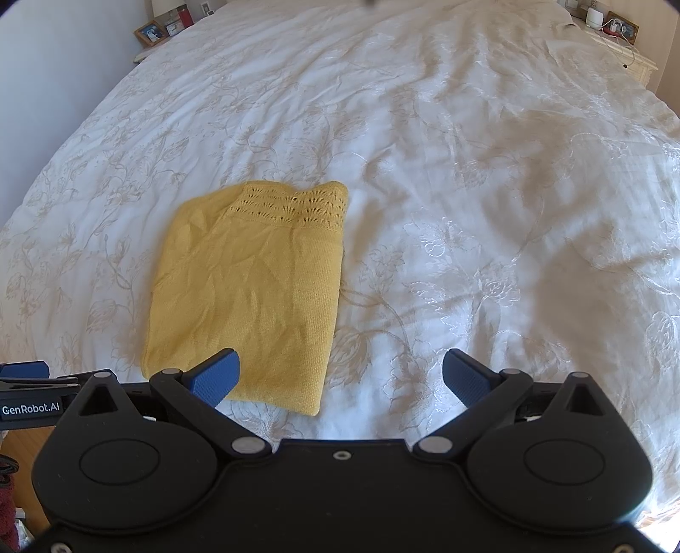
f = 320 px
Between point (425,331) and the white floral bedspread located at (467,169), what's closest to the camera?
Point (425,331) is the nearer one.
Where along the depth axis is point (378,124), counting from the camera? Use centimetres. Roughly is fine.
43 centimetres from the camera.
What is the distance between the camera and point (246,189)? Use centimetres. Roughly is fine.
Roughly 38 centimetres from the viewpoint.
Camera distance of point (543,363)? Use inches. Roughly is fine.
9 inches, roughly.
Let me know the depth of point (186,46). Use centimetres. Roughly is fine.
That's 78 centimetres.
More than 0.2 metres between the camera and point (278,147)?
yes
